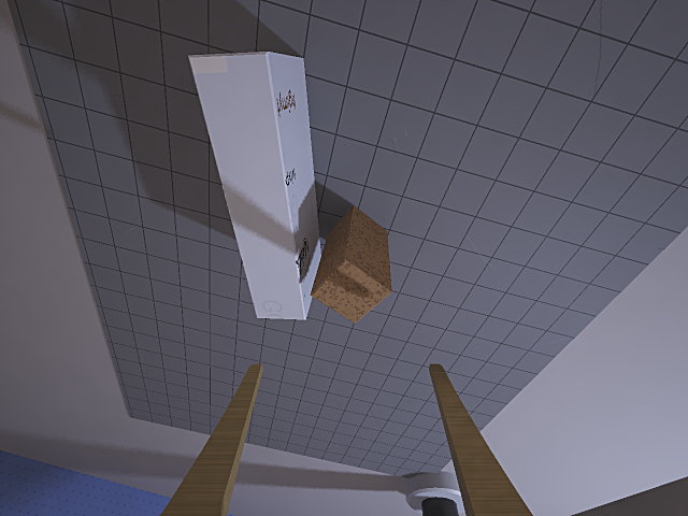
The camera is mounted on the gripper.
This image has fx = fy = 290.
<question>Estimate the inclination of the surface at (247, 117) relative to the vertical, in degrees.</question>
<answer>90</answer>
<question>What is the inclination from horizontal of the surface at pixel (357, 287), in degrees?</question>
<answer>0</answer>
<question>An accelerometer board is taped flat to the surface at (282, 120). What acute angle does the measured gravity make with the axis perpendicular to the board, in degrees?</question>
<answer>89</answer>
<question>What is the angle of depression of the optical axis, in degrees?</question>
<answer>57</answer>
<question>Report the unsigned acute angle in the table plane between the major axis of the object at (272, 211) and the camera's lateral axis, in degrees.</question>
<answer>88</answer>
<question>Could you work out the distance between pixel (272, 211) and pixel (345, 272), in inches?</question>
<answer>1.8</answer>
